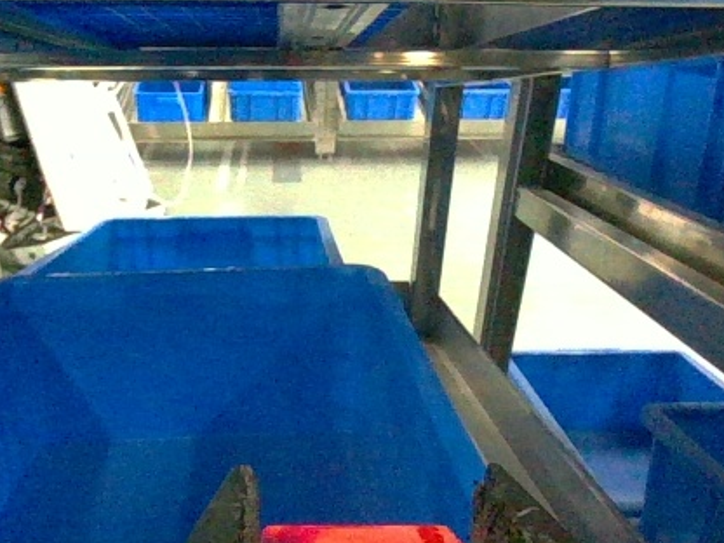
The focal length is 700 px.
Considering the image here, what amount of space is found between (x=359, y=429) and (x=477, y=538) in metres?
0.55

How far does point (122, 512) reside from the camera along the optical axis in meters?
0.53

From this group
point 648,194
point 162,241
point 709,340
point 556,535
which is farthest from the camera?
point 162,241

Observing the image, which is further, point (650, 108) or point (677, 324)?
point (650, 108)

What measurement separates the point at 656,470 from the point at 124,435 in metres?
0.57

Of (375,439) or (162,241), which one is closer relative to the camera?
(375,439)

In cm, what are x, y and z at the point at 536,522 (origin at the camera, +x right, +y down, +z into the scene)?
(2.0, 2.9, 8.2)

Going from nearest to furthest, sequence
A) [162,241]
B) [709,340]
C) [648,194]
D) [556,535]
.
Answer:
[556,535] < [709,340] < [648,194] < [162,241]

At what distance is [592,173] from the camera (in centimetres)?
88.4

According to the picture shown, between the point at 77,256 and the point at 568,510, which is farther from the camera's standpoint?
the point at 77,256

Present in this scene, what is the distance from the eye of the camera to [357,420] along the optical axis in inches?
24.65

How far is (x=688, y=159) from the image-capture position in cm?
73.9

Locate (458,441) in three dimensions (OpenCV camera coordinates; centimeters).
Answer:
(4.7, 8.5, 35.0)

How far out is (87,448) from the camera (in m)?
0.60

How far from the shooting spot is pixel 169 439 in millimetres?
625

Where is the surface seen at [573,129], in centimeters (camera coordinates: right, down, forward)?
(28.6, -19.2, 100.8)

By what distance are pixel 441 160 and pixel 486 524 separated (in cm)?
92.4

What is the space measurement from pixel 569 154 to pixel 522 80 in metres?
0.15

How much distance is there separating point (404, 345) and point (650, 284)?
294 mm

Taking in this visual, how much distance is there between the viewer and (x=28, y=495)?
21.05 inches

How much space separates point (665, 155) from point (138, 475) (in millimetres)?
627

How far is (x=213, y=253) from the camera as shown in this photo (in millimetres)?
1026

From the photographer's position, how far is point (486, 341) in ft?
3.48
